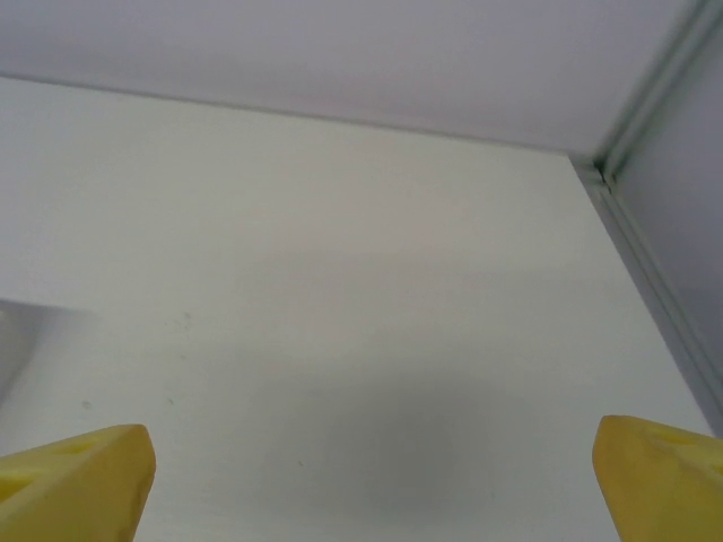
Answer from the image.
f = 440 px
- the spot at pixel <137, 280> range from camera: 30 cm.
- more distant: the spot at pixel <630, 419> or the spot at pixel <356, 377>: The spot at pixel <356, 377>.
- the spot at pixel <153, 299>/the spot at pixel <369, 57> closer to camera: The spot at pixel <153, 299>.
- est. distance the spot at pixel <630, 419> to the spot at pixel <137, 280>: 30 cm.
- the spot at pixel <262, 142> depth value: 42 cm.
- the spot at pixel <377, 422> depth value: 26 cm.
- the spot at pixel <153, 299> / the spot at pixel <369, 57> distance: 31 cm.
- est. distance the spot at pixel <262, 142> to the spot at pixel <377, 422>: 29 cm.
